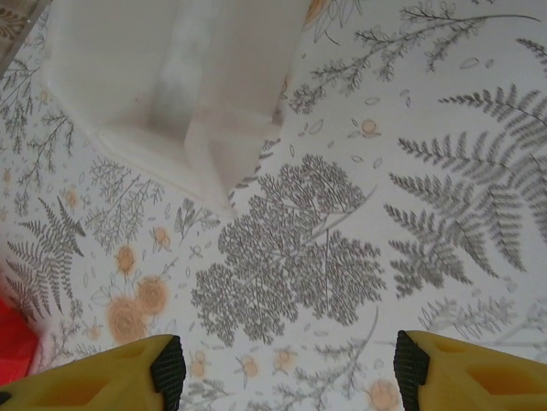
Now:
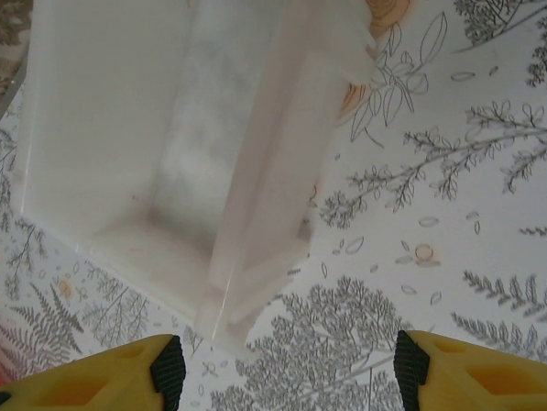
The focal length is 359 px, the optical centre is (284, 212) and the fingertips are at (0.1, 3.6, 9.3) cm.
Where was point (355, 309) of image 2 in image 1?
[315, 180]
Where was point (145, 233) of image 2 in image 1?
[145, 132]
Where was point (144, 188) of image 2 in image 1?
[145, 94]
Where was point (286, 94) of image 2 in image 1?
out of view
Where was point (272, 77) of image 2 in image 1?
out of view
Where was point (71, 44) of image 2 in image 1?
out of view
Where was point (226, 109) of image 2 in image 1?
[215, 23]
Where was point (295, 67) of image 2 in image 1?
out of view
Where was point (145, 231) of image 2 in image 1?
[145, 130]
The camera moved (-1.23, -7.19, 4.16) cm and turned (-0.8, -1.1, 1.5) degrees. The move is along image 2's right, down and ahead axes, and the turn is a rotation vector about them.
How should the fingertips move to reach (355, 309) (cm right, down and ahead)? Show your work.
Match in image 1: (315, 180)
Lens distortion: small
Corrected for the turn = (315, 180) rotated by (0.8, 1.1, -1.5) degrees = (321, 174)
Disparity in y = 174 - 309 = -135 px
Pixels from centre = 174 - 212 = -38 px
Depth = (focal length · move down - pixels from centre · move ahead) / disparity = (359 · (-7.19) - (-38) · 4.16) / (-135) = (-2581.21 - (-158.08)) / (-135) = -2423.13 / (-135) = 17.9 cm
Right of the camera = (x - centre x) · depth / focal length = (355 - 284) · 17.9 / 359 = 3.5 cm
Down from the camera = (y - centre y) · depth / focal length = (309 - 212) · 17.9 / 359 = 4.8 cm
Offset = (right, down, depth) - fingertips = (3.5, 4.8, 17.9) - (0.1, 3.6, 9.3) = (3.4, 1.2, 8.6) cm
If I closed now, would that point be between the fingertips? no
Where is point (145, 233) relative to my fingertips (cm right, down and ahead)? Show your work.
Match in image 1: (145, 132)
Lens distortion: small
Corrected for the turn = (145, 132) rotated by (0.8, 1.1, -1.5) degrees = (150, 131)
Disparity in y = 131 - 233 = -102 px
Pixels from centre = 131 - 212 = -81 px
Depth = (focal length · move down - pixels from centre · move ahead) / disparity = (359 · (-7.19) - (-81) · 4.16) / (-102) = (-2581.21 - (-336.96)) / (-102) = -2244.25 / (-102) = 22.0 cm
Right of the camera = (x - centre x) · depth / focal length = (145 - 284) · 22.0 / 359 = -8.5 cm
Down from the camera = (y - centre y) · depth / focal length = (233 - 212) · 22.0 / 359 = 1.3 cm
Offset = (right, down, depth) - fingertips = (-8.5, 1.3, 22.0) - (0.1, 3.6, 9.3) = (-8.6, -2.3, 12.7) cm
If I closed now, would that point be between the fingertips? no
